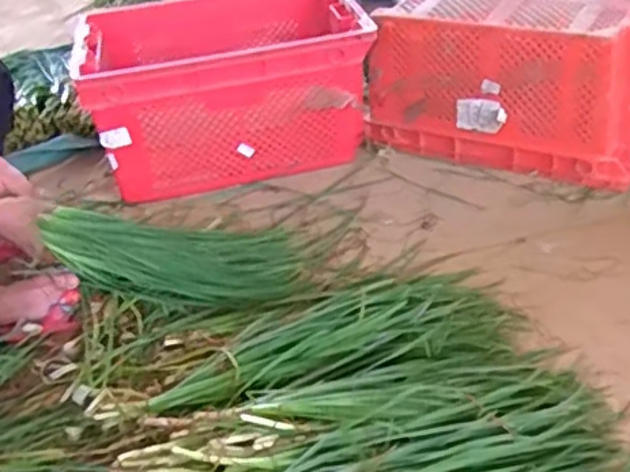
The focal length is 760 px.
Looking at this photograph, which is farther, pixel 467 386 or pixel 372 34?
pixel 372 34

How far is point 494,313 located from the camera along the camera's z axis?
4.060 feet

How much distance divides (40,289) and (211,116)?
0.490 m

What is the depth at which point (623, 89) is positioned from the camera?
1.491 meters

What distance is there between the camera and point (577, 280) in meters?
1.343

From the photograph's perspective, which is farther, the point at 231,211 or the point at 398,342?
the point at 231,211

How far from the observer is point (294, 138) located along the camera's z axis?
5.528ft

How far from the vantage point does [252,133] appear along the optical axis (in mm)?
1650

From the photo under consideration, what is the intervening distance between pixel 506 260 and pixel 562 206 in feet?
0.705

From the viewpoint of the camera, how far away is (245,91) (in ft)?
5.123

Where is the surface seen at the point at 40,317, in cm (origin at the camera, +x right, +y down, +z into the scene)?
(-47.7, 14.1, 134.7)

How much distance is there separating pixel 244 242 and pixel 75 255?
308 mm

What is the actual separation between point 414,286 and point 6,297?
2.303 feet

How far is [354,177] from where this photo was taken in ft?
5.545

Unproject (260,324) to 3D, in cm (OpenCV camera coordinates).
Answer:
(-8.6, 13.9, 121.0)

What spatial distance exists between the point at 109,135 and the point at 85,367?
0.550 m

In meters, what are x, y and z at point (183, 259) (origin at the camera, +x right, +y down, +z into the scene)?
(-0.243, 0.042, 1.413)

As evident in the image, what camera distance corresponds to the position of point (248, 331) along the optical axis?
1205 mm

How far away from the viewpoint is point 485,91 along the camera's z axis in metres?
1.595

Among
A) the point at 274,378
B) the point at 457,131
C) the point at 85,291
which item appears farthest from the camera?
the point at 457,131

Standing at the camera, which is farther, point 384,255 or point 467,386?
point 384,255

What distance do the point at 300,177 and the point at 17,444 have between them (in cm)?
83.9

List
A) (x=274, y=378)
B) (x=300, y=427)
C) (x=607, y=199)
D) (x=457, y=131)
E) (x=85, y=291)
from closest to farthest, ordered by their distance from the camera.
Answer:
(x=300, y=427)
(x=274, y=378)
(x=85, y=291)
(x=607, y=199)
(x=457, y=131)
